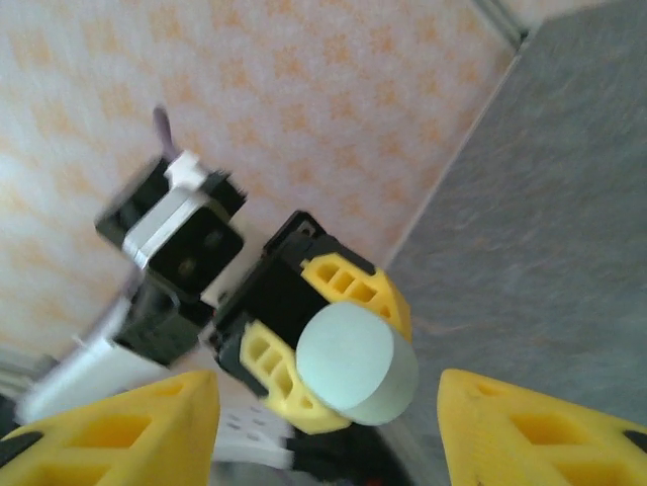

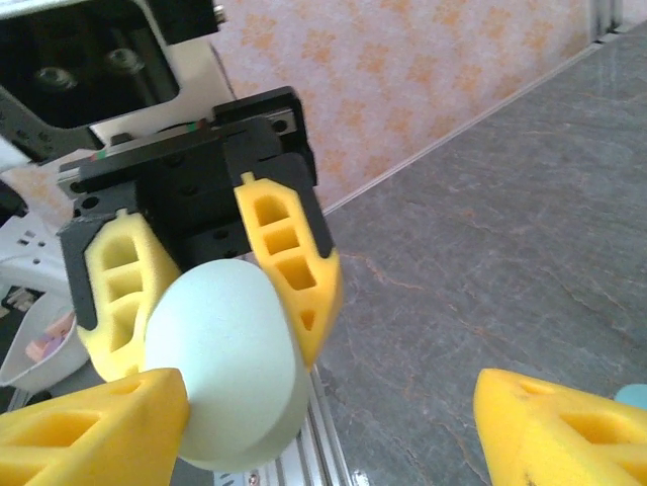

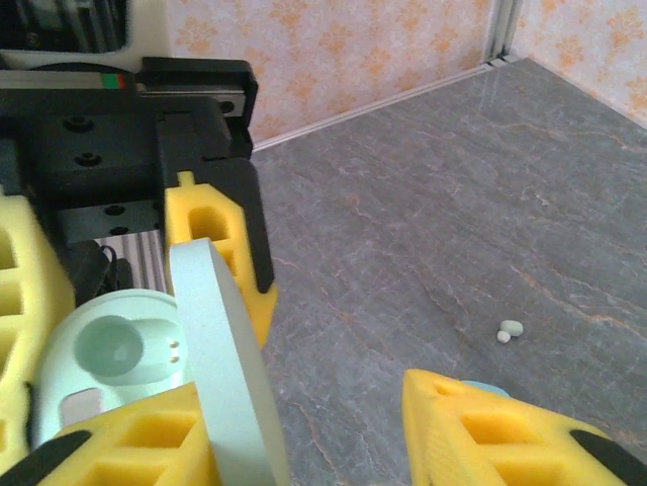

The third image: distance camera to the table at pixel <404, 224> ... 51.0 centimeters.
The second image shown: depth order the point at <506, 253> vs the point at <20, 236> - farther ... The point at <506, 253>.
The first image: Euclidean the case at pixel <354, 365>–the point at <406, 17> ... 75.2 centimeters.
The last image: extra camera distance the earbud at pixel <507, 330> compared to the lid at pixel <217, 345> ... 32.7 centimeters.
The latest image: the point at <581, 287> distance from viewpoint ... 42.6 centimeters.
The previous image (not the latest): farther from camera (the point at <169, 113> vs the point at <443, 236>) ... The point at <443, 236>.
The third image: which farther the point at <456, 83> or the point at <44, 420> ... The point at <456, 83>.
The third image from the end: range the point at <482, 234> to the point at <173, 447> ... 58.3 centimeters.
